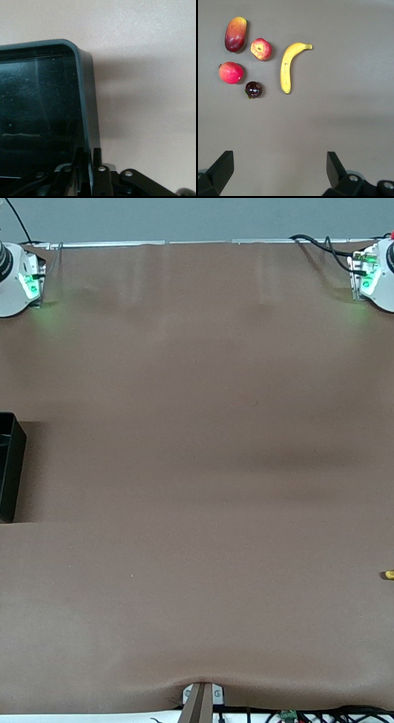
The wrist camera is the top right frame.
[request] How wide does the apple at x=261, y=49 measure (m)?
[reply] around 0.070 m
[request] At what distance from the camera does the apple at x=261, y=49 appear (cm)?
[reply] around 51.8 cm
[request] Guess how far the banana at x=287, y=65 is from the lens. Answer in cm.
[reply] around 54.6 cm
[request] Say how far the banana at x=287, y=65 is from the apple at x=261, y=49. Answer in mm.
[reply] around 102 mm
